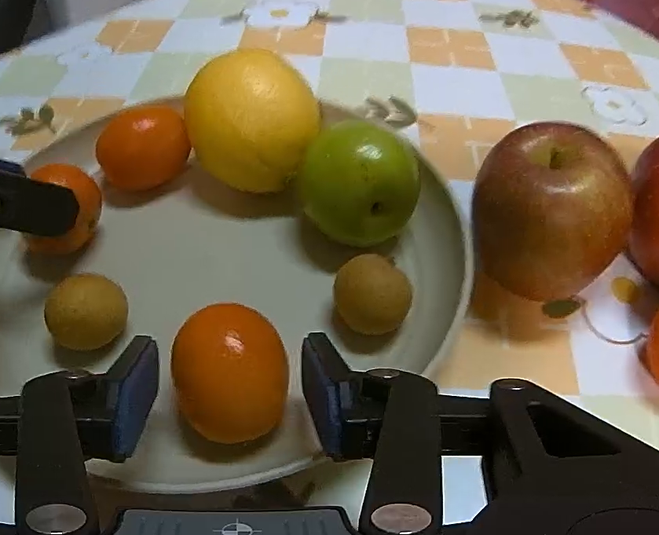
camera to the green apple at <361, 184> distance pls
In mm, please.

207 mm or so.

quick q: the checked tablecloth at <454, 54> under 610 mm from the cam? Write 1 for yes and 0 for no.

1

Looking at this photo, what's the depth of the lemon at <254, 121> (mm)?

About 224 mm from the camera.

